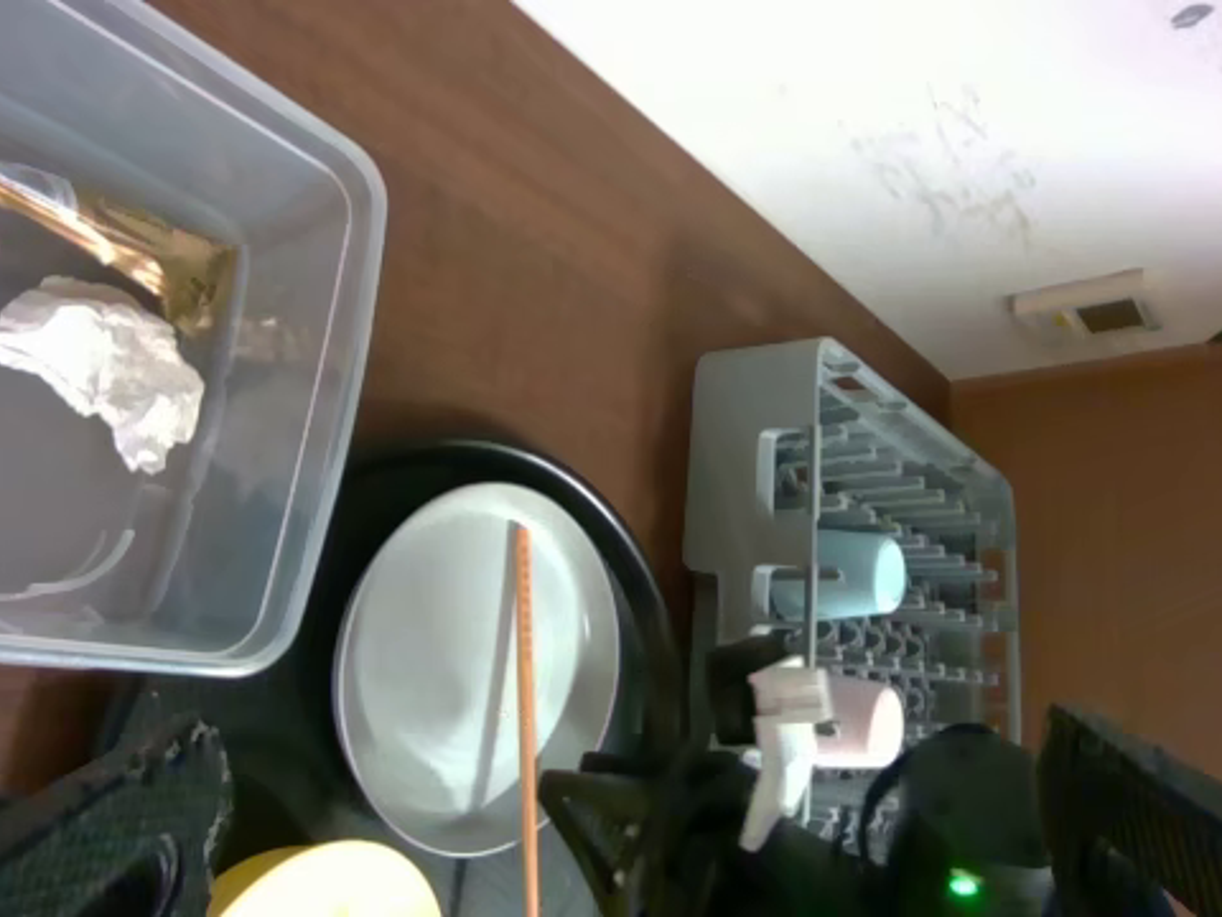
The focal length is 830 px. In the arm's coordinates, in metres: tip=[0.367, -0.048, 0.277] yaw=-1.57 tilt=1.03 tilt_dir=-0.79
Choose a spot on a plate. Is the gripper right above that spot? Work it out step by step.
Plate: at (426, 724)
Spot straight below the gripper: (65, 667)
Offset right in the picture ≈ 0.189 m
Offset up in the picture ≈ -0.038 m
Picture right, in the arm's axes = (cos(yaw), sin(yaw)) = (cos(-1.57), sin(-1.57)) = (0.001, -1.000)
Picture up, in the arm's axes = (-sin(yaw), cos(yaw)) = (1.000, 0.001)
Move = offset right × picture right + offset up × picture up = 0.189 × (0.001, -1.000) + (-0.038) × (1.000, 0.001) = (-0.038, -0.189) m
Goal = tip + move = (0.367, -0.048) + (-0.038, -0.189) = (0.329, -0.237) m
Length of the move = √((-0.038)² + (-0.189)²) = 0.193 m
Lined up (within 0.02 m)? 0.193 ≥ 0.02, so no
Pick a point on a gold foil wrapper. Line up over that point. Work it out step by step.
Gold foil wrapper: at (179, 266)
Spot straight below the gripper: (65, 667)
Offset right in the picture ≈ 0.038 m
Offset up in the picture ≈ 0.146 m
Picture right, in the arm's axes = (cos(yaw), sin(yaw)) = (cos(-1.57), sin(-1.57)) = (0.001, -1.000)
Picture up, in the arm's axes = (-sin(yaw), cos(yaw)) = (1.000, 0.001)
Move = offset right × picture right + offset up × picture up = 0.038 × (0.001, -1.000) + 0.146 × (1.000, 0.001) = (0.146, -0.038) m
Goal = tip + move = (0.367, -0.048) + (0.146, -0.038) = (0.513, -0.086) m
Length of the move = √(0.146² + (-0.038)²) = 0.151 m
Lined up to begin with (within 0.02 m)? 0.151 ≥ 0.02, so no
